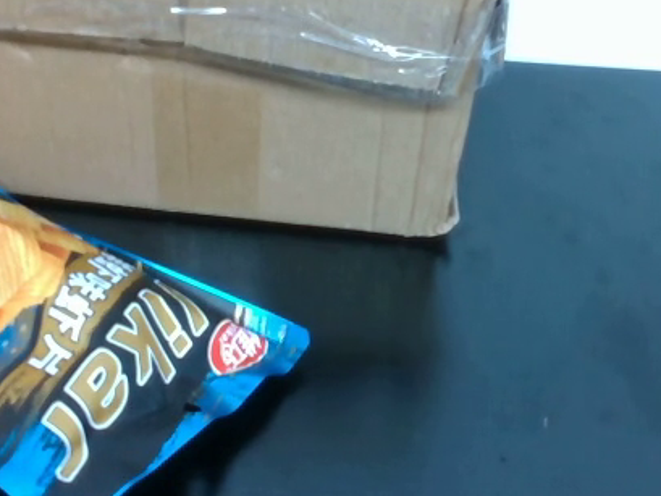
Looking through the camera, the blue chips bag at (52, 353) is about 38.5 cm away.
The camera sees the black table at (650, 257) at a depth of 52.6 cm.
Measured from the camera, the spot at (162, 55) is 45.4 cm away.
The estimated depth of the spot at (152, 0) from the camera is 42.9 cm.
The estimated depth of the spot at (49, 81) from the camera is 47.3 cm.
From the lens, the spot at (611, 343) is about 47.5 cm away.
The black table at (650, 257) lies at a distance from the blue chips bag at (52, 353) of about 31.6 cm.
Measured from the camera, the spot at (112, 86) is 47.1 cm away.
